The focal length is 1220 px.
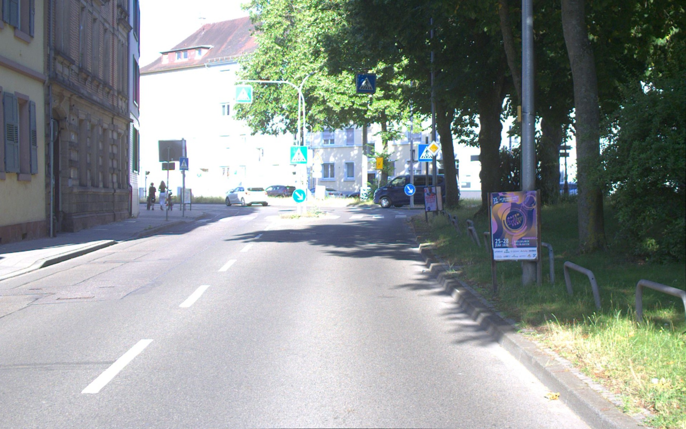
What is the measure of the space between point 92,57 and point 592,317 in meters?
30.9

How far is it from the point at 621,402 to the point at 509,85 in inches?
1205

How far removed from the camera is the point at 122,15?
45905 millimetres

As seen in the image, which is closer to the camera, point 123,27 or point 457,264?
point 457,264

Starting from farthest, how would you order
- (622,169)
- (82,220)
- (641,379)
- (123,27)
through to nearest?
(123,27) → (82,220) → (622,169) → (641,379)

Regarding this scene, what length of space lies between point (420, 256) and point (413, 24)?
18.2 meters

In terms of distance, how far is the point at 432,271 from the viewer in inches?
810

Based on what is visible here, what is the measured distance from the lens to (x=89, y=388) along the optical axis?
873 cm

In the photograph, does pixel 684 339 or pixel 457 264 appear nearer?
pixel 684 339

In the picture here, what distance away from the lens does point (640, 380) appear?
8274 millimetres

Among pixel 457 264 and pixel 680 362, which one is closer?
pixel 680 362

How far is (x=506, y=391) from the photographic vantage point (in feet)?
29.1

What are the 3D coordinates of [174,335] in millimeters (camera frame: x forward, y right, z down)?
(11771, -1595, 1193)

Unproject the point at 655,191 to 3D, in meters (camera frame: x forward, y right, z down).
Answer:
(17.10, 4.39, -0.27)

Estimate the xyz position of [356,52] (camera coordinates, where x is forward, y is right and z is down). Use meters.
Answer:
(48.56, 0.60, -6.20)

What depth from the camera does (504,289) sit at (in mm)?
15699

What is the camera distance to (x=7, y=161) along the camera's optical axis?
28864 millimetres

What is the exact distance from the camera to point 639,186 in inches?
660

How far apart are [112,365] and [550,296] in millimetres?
5556

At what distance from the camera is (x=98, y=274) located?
19.9m

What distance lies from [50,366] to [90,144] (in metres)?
29.6

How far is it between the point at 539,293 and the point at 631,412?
6.95 m

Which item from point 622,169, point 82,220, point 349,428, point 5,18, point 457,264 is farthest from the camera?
point 82,220
